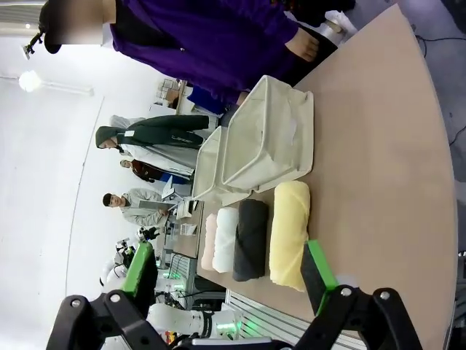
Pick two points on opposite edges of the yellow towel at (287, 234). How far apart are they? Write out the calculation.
True size ≈ 7.6 cm
Edge pixels: (271, 234), (307, 236)
Apparent size = sqrt((307 - 271)^2 + (236 - 234)^2) = 36 px
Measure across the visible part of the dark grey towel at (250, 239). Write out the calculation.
True size ≈ 20.9 cm
Edge pixels: (248, 279), (253, 200)
Apparent size = sqrt((253 - 248)^2 + (279 - 200)^2) = 79 px
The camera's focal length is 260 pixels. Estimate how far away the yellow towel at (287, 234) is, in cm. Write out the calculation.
Depth = focal length * true size / apparent size = 260 * 7.6 / 36 = 54.9 cm
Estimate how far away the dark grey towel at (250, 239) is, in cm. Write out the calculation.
Depth = focal length * true size / apparent size = 260 * 20.9 / 79 = 68.8 cm
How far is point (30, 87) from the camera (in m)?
4.584
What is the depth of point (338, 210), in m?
0.471
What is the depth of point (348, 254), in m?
0.423
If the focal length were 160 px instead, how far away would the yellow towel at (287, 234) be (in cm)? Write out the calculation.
Depth = focal length * true size / apparent size = 160 * 7.6 / 36 = 33.8 cm
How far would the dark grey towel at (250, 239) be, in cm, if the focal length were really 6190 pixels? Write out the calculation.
Depth = focal length * true size / apparent size = 6190 * 20.9 / 79 = 1637.6 cm
